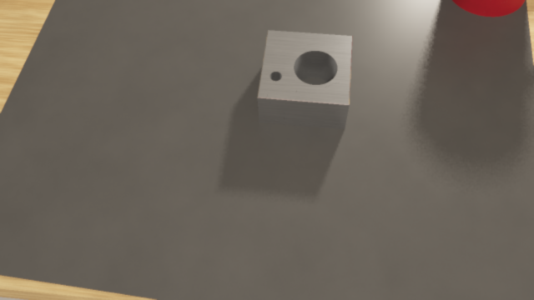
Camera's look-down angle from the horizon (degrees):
60°
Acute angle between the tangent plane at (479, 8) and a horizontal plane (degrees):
90°
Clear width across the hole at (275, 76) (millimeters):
8 millimeters
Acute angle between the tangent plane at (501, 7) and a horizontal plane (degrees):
90°
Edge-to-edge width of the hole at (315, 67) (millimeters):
31 millimeters
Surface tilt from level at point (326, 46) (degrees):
0°
